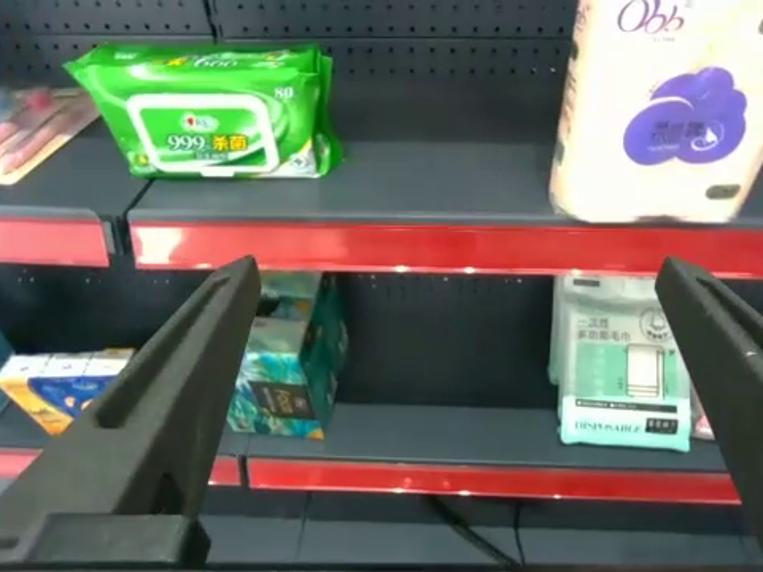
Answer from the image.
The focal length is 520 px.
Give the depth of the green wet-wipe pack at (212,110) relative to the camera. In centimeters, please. 42.0 cm
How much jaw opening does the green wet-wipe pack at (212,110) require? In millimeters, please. 108 mm
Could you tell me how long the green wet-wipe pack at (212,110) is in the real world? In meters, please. 0.183 m
